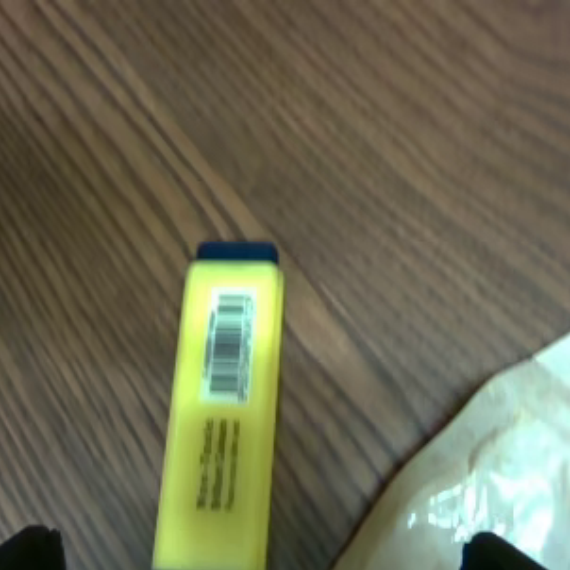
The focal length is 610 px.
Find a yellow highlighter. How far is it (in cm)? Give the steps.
Location: (216, 499)
Edges: (165, 458), (270, 466)
Apparent span = sqrt((270 - 165)**2 + (466 - 458)**2) = 105 px
Physical span ~ 2.4 cm
Depth = focal length * physical span / apparent span = 610 * 2.4 / 105 = 13.9 cm
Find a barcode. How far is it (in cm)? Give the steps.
Location: (227, 348)
Edges: (225, 401), (232, 290)
Apparent span = sqrt((232 - 225)**2 + (401 - 290)**2) = 111 px
Physical span ~ 2.8 cm
Depth = focal length * physical span / apparent span = 610 * 2.8 / 111 = 15.4 cm
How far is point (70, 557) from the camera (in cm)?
15.2
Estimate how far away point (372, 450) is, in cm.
15.5
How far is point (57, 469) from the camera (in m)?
0.159
